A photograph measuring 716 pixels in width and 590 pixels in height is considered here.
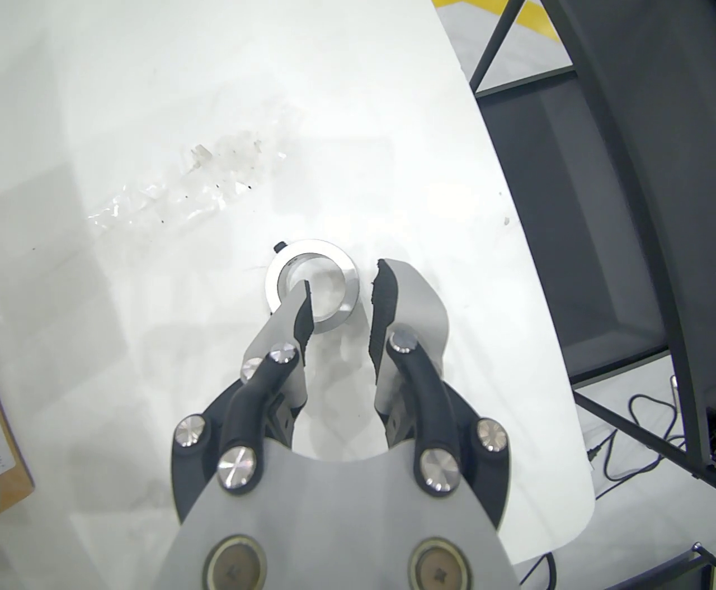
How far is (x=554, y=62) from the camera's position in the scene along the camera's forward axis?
0.684 metres

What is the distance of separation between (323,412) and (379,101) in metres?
0.183

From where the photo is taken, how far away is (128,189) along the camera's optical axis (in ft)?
0.521

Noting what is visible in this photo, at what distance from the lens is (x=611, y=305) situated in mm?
646

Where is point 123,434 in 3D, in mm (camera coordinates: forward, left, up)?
(164, 144, -98)

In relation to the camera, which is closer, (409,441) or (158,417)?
(409,441)

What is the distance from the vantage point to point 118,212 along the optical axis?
16.0cm

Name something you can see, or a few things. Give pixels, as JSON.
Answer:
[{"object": "silver metal ring", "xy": [276, 278]}]

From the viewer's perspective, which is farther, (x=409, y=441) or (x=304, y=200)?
(x=304, y=200)

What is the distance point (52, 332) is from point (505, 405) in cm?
29.1

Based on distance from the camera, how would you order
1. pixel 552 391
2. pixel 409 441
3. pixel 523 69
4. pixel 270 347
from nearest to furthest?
1. pixel 409 441
2. pixel 270 347
3. pixel 552 391
4. pixel 523 69

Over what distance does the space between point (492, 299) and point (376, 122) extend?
12.0 cm

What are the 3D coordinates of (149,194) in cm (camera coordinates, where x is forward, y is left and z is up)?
(15.8, 11.9, 5.4)

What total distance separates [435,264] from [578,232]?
0.763 metres

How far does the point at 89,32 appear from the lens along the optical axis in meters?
0.156

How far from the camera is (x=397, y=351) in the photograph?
84 mm

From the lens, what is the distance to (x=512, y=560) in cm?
15.1

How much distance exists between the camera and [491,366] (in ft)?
0.490
